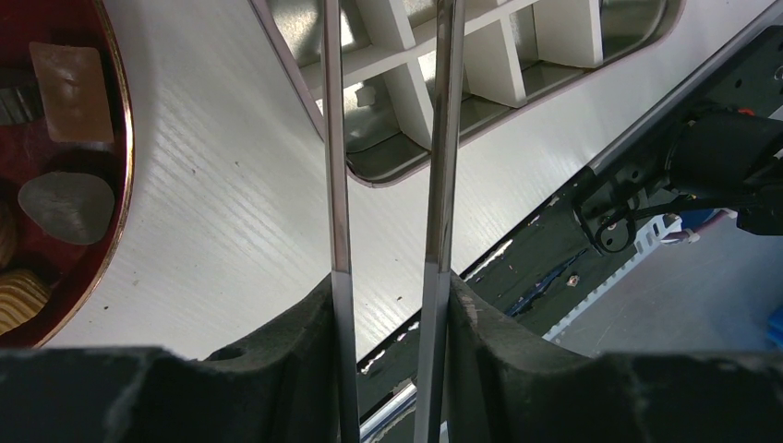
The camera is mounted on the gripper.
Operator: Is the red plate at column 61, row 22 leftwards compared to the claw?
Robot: Yes
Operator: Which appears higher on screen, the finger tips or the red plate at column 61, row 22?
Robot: The red plate at column 61, row 22
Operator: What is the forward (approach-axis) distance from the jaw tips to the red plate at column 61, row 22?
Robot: 3 inches
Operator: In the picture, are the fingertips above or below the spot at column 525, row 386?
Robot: Above
